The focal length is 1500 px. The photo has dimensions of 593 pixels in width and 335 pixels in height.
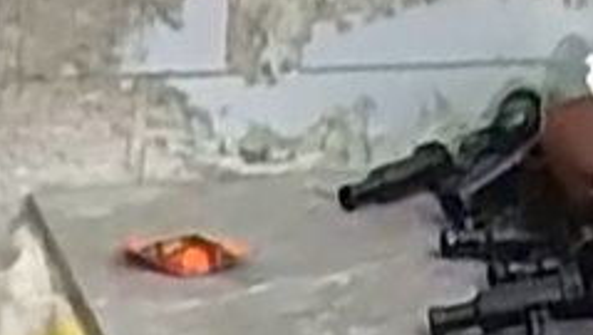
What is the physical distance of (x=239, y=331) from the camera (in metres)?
0.649

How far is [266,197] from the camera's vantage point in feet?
2.535

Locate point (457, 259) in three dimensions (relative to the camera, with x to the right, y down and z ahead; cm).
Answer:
(7.7, 4.4, 71.9)

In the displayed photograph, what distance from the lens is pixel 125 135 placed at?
2.478ft

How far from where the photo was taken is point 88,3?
0.716m

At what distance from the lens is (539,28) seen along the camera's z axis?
2.653 ft

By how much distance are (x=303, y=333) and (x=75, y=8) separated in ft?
0.641

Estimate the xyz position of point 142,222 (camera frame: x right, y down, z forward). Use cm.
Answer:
(-7.6, 2.7, 74.1)

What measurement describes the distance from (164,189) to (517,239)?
179mm

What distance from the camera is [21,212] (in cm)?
75.7

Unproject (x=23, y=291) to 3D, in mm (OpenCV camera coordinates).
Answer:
(-124, 56, 678)

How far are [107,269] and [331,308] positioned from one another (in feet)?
0.337

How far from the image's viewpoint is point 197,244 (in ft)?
2.215

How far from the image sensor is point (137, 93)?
746 millimetres

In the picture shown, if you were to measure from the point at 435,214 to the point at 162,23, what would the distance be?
168mm

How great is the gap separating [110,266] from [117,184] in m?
0.088

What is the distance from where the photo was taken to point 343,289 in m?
0.690

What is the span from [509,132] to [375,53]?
81 mm
